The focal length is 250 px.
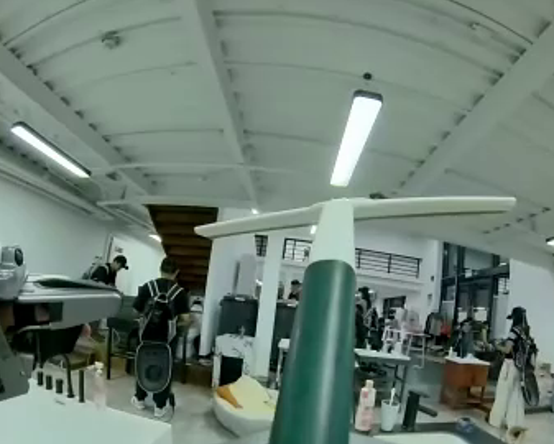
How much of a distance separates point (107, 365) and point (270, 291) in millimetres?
2485

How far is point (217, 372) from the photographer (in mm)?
2570

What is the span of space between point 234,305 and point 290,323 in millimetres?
874

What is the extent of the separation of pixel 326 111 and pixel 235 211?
2558 mm

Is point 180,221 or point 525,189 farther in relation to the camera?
point 180,221

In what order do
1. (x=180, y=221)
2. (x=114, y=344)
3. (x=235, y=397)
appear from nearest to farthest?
1. (x=235, y=397)
2. (x=114, y=344)
3. (x=180, y=221)

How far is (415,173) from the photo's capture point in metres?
2.61

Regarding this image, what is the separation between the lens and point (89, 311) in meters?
0.20

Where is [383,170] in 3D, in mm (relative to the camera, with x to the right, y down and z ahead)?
(1195, -639, 2792)

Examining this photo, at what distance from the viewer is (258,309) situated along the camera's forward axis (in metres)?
3.24

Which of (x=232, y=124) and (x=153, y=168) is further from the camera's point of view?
(x=153, y=168)

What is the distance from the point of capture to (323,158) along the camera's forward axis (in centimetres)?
285.4

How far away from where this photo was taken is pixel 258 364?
2984 mm

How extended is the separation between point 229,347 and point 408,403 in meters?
2.34

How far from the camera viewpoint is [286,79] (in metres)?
1.93

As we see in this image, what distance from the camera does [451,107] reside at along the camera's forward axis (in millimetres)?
1722

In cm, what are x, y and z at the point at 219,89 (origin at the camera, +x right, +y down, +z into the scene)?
(-42.5, -98.8, 186.5)

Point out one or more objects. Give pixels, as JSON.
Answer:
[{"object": "blade", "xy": [352, 216]}]
